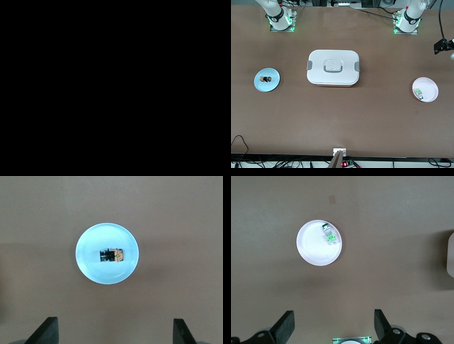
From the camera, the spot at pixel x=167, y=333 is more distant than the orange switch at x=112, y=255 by 9.2 cm.
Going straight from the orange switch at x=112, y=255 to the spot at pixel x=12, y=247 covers 29.3 cm.
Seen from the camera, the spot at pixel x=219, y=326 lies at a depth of 66.3 cm.
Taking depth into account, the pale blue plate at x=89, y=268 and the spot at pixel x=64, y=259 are 8.0 cm apart.
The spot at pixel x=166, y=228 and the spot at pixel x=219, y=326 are 40.0 cm apart.
